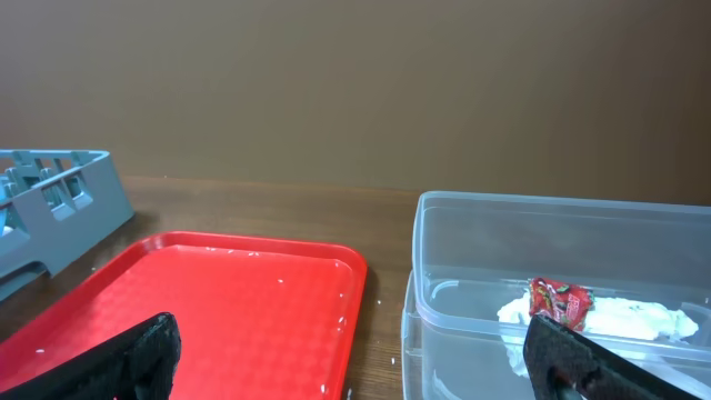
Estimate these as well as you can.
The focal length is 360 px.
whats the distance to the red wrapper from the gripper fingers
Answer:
about 0.309 metres
